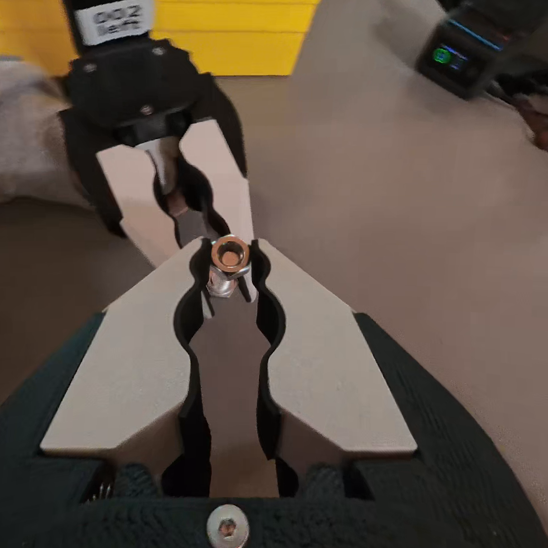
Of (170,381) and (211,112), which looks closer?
(170,381)

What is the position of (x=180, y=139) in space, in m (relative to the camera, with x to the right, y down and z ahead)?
(-0.058, -0.080, 0.212)

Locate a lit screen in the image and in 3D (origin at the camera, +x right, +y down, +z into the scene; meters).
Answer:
[465, 47], at (0.182, -0.222, 0.384)

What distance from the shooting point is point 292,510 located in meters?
0.052

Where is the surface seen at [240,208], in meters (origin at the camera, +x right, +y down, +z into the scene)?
(-0.019, -0.034, 0.185)

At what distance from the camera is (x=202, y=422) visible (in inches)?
9.28

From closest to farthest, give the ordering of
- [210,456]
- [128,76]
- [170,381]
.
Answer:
[170,381], [128,76], [210,456]

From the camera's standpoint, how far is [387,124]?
0.386 meters

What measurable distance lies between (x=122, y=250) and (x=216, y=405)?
0.462ft

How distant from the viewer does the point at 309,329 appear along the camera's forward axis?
0.299ft

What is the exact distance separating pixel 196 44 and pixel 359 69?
0.602ft

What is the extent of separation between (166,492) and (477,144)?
41.3cm

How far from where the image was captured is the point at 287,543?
4.9 cm

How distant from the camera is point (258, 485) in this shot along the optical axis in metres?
0.231

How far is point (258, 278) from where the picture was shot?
4.94 inches

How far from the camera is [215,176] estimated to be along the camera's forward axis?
18.8cm
